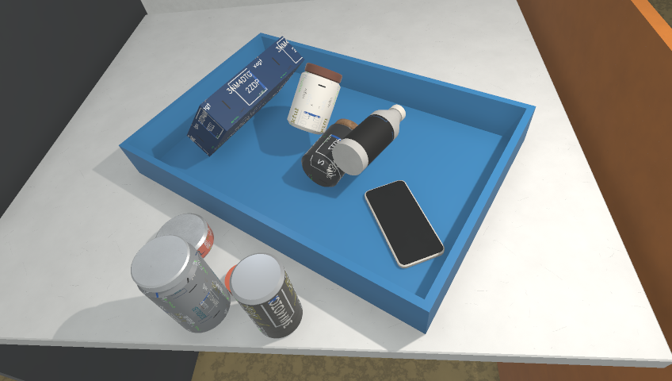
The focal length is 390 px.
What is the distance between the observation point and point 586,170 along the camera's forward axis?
644 millimetres

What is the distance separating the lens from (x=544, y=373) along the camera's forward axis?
2.996 ft

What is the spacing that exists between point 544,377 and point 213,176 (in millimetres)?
867

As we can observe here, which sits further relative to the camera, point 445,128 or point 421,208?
point 445,128

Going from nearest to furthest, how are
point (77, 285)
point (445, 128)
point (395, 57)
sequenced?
point (77, 285), point (445, 128), point (395, 57)

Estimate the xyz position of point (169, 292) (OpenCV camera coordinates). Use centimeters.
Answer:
(-19.1, 11.7, 45.2)

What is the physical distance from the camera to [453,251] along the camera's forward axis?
0.499 metres

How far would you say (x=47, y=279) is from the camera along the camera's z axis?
636mm

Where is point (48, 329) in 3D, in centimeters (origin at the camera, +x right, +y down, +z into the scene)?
(-42.3, 20.5, 58.1)

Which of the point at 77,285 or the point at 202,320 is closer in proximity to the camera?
the point at 202,320

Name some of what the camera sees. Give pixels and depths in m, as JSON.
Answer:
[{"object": "bottle", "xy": [368, 140], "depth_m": 0.603}, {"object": "can", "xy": [266, 294], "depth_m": 0.442}, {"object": "box", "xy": [243, 96], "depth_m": 0.669}, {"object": "jar", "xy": [315, 99], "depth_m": 0.651}]

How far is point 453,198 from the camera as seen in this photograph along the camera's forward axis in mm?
637

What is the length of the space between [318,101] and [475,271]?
1.175 feet

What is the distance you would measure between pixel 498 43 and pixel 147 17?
994 millimetres

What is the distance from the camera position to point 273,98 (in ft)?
2.813

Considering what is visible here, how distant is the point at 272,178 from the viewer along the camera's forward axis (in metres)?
0.712

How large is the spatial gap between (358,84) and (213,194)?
0.390 m

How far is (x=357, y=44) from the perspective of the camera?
95.3 centimetres
